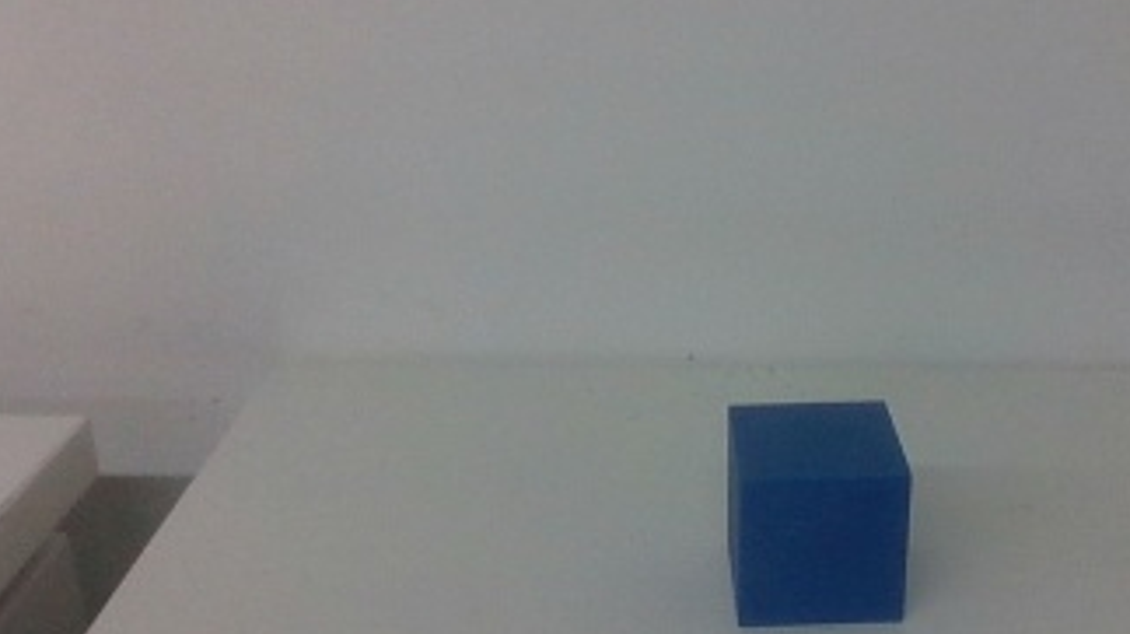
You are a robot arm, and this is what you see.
The blue cube is roughly 2 inches across.
